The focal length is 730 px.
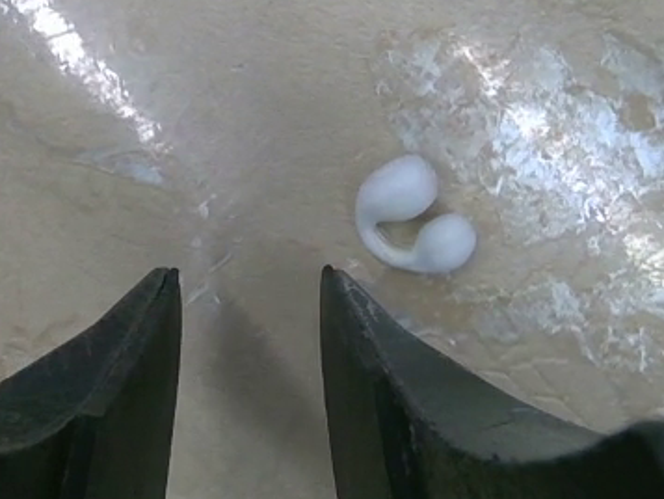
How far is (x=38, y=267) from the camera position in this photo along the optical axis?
0.593ft

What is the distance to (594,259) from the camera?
0.555 ft

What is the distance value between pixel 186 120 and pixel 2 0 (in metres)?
0.056

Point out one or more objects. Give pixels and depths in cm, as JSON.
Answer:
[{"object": "white earbud", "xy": [397, 188], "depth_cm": 17.0}]

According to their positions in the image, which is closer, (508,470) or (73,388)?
(508,470)

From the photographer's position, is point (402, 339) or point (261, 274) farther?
point (261, 274)

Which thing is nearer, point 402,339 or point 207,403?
point 402,339

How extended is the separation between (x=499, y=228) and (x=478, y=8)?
0.161 ft

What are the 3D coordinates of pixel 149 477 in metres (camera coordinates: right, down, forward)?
(-0.026, 0.033, 0.105)

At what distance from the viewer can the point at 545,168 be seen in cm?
16.7

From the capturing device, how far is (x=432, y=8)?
0.534 feet

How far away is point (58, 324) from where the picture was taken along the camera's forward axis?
0.183 meters

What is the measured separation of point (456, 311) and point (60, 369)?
0.343 ft

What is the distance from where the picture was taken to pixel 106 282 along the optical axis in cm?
18.0

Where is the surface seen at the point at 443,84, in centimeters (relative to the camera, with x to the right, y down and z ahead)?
(2.5, -3.7, 16.5)

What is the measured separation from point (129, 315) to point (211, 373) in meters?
0.074

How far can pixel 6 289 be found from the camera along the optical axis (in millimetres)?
182

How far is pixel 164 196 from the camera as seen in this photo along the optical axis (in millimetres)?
175
